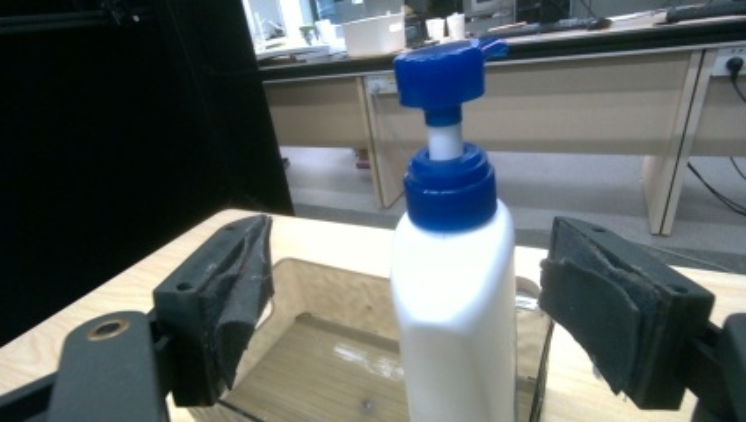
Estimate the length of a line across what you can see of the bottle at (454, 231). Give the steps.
True size ≈ 4.6 cm
Endpoints: (397, 233), (513, 230)
Size in the image = √((513 − 397)² + (233 − 230)²) = 116 px
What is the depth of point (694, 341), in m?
0.067
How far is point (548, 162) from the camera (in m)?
2.209
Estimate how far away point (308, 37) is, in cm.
194.7
